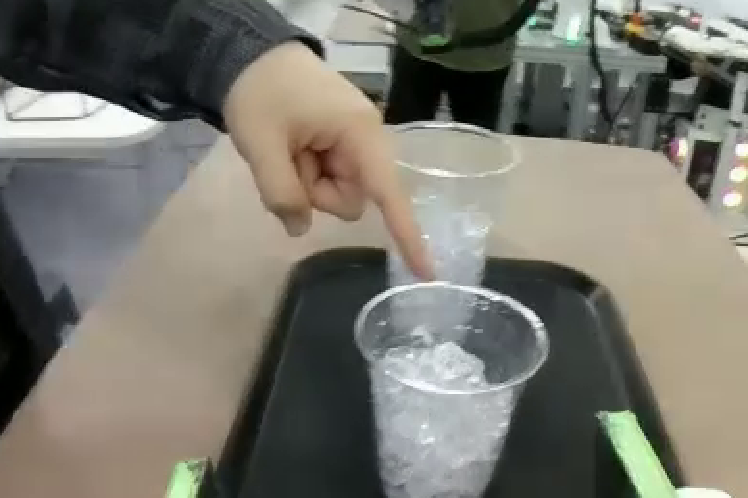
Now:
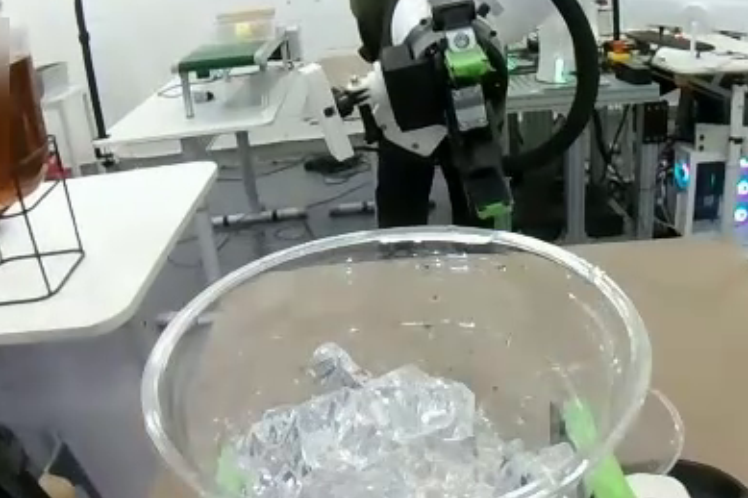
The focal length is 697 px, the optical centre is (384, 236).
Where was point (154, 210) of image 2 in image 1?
hidden
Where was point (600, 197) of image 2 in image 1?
hidden
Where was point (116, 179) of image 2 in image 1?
hidden
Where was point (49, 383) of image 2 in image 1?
[54, 251]
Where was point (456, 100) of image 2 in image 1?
out of view
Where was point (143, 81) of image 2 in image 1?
out of view
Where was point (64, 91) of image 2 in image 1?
out of view
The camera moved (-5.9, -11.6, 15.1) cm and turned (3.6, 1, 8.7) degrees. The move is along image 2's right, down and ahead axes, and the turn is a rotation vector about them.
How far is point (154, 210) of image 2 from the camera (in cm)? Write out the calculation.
Match in image 1: hidden, so can't triangulate
Estimated depth ≈ 101.1 cm
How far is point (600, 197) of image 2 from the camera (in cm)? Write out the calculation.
Match in image 1: hidden, so can't triangulate
Estimated depth ≈ 261.7 cm
